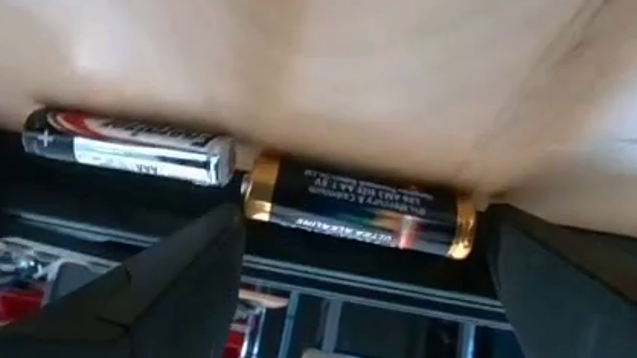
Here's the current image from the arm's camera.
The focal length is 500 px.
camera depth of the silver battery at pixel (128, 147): 9.7 cm
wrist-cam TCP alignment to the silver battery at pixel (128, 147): left: 5.0 cm, then up: 2.1 cm
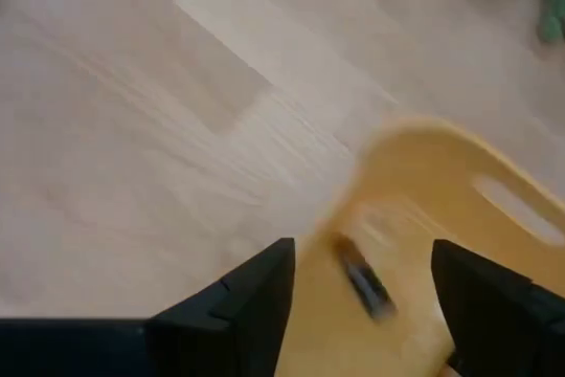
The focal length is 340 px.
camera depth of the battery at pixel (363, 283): 19.7 cm
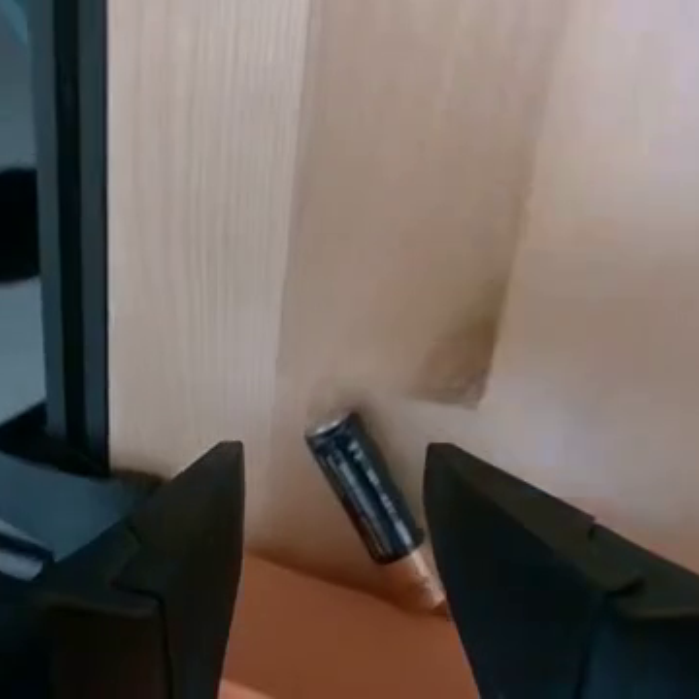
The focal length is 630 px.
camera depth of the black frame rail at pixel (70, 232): 14.7 cm
